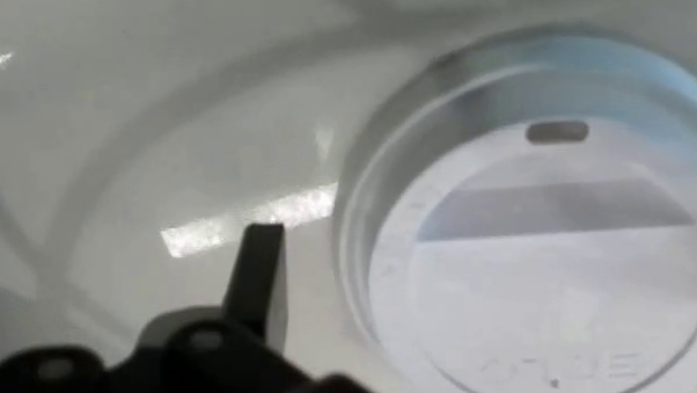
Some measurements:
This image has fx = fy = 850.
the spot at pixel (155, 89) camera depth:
17.6 cm.
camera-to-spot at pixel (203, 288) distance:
19.8 cm.
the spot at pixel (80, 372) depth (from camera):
10.9 cm.
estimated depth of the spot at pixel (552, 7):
16.2 cm.
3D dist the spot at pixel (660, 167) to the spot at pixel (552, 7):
3.7 cm.
